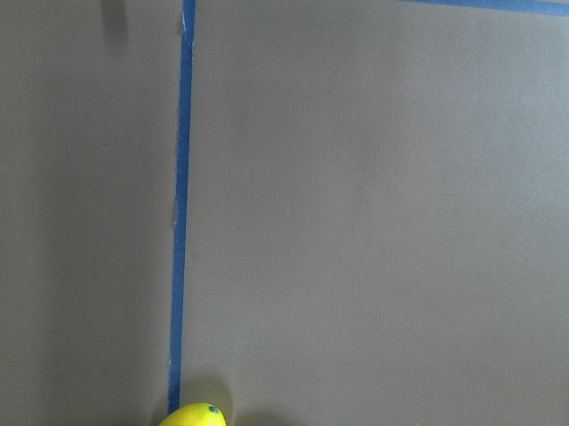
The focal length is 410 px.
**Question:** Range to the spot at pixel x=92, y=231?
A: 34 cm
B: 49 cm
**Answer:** A

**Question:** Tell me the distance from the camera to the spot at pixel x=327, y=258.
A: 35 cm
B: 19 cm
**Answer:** A

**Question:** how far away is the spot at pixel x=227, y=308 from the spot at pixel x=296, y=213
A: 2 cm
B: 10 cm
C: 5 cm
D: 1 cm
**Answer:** B

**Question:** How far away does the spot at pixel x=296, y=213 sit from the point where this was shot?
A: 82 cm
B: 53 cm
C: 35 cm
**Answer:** C

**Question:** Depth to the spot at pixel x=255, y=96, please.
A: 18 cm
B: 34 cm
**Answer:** B

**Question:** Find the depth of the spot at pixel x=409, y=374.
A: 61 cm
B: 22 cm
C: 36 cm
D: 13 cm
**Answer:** C

